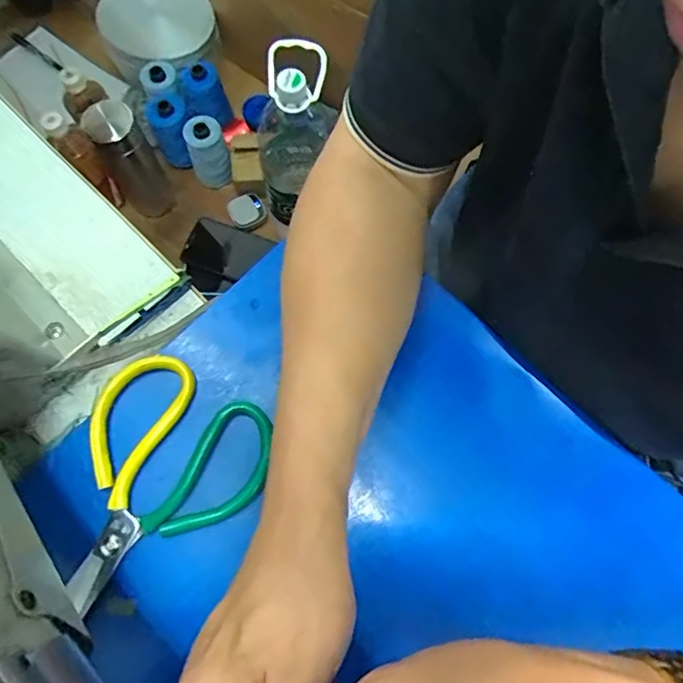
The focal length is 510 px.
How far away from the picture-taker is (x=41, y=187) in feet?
2.240

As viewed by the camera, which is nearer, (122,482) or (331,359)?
(331,359)

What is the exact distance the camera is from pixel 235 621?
0.214 m

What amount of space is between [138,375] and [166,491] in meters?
0.082

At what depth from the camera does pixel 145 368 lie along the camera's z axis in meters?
0.356

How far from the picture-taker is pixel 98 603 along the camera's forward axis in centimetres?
31.7

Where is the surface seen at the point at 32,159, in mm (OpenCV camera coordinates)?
(-381, -223, 630)

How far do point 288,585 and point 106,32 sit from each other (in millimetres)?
861

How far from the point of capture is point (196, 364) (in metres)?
0.368

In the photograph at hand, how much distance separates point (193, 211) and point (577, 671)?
2.734 ft

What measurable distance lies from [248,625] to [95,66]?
1176 mm

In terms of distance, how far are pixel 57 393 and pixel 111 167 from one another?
1.560 ft

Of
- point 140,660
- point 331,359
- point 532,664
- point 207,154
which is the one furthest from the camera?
point 207,154

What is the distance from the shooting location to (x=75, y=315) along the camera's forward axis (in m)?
0.402

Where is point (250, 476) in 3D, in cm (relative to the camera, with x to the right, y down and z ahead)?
(-6.3, 9.3, 35.2)

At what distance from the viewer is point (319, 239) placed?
30.2 cm

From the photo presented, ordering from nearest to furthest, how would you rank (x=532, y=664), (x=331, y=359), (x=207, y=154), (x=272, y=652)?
(x=532, y=664)
(x=272, y=652)
(x=331, y=359)
(x=207, y=154)

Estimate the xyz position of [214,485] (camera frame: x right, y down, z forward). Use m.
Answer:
(-0.086, 0.098, 0.348)

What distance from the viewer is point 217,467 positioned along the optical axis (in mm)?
352

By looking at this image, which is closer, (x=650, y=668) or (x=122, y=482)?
(x=650, y=668)

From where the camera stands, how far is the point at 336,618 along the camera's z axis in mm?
217

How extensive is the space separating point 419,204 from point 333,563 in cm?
21.8

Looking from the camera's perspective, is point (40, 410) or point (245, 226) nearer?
point (40, 410)
